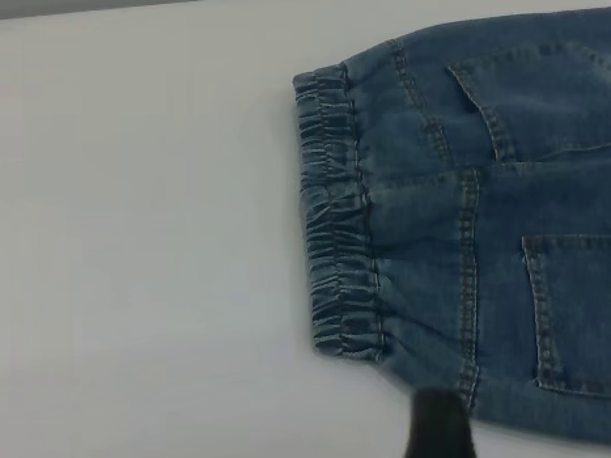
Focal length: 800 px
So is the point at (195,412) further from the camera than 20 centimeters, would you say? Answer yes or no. yes
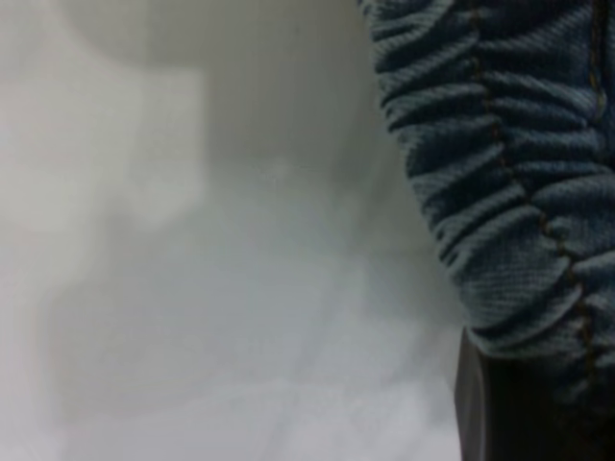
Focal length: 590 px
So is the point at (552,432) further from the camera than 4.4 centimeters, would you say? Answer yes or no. yes
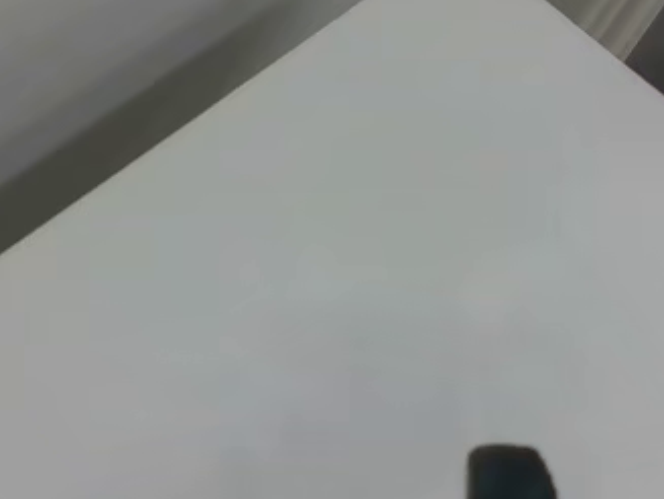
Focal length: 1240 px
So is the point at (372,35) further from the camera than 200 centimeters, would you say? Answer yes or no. no
